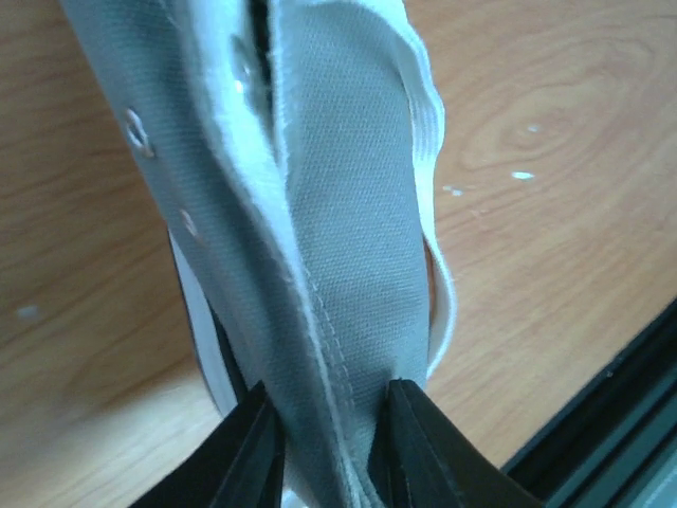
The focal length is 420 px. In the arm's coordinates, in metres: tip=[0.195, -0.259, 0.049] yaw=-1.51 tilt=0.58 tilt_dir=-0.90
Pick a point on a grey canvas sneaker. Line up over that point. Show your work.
Grey canvas sneaker: pixel (321, 205)
Going straight down, the gripper lands at: (337, 405)
Error right in the picture ≈ -0.006 m
Error up in the picture ≈ 0.045 m
Picture right, in the arm's axes = (cos(yaw), sin(yaw)) = (cos(-1.51), sin(-1.51)) = (0.061, -0.998)
Picture up, in the arm's axes = (-sin(yaw), cos(yaw)) = (0.998, 0.061)
Move = error right × picture right + error up × picture up = -0.006 × (0.061, -0.998) + 0.045 × (0.998, 0.061) = (0.045, 0.009) m
Target = tip + move = (0.195, -0.259) + (0.045, 0.009) = (0.240, -0.250) m
Length of the move = √(0.045² + 0.009²) = 0.046 m
Lined up before moving (within 0.02 m)? 0.046 ≥ 0.02, so no
